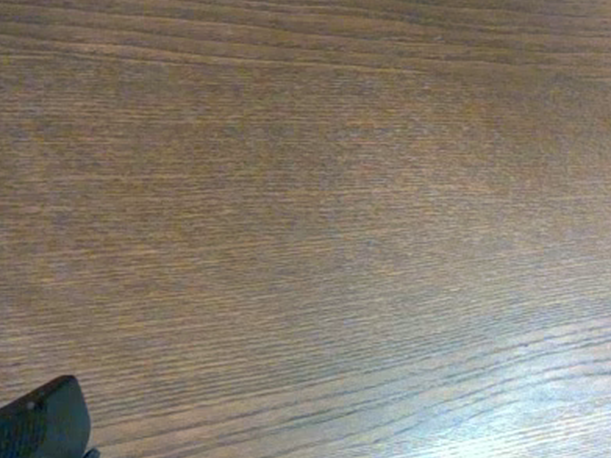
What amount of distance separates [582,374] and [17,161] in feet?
0.926

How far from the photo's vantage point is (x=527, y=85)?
24.5cm

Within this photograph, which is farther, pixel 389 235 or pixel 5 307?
pixel 389 235

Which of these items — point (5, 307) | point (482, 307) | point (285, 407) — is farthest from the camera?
point (482, 307)

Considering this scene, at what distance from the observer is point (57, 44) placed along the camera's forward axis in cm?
19.7

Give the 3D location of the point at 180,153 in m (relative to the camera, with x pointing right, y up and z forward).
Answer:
(-0.050, 0.030, 0.209)

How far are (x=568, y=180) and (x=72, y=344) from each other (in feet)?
0.794

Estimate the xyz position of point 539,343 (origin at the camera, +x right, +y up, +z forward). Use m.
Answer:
(0.121, -0.059, 0.254)

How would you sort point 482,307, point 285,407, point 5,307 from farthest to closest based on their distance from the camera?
1. point 482,307
2. point 285,407
3. point 5,307

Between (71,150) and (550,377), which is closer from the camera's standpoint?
(71,150)

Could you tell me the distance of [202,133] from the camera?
21.0 cm

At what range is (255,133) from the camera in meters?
0.215

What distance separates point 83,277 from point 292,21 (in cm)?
13.5

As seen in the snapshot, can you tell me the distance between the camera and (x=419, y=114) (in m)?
0.232

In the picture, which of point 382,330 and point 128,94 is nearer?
point 128,94

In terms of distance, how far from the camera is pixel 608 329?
26.4 centimetres

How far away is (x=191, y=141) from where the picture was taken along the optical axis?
20.9 cm

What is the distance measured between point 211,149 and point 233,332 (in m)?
0.077

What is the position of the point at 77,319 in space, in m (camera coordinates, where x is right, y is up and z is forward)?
(-0.088, -0.035, 0.203)

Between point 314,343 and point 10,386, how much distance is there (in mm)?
119

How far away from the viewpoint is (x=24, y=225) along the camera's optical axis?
7.76 inches

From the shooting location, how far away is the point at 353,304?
9.01 inches

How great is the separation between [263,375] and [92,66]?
142 millimetres
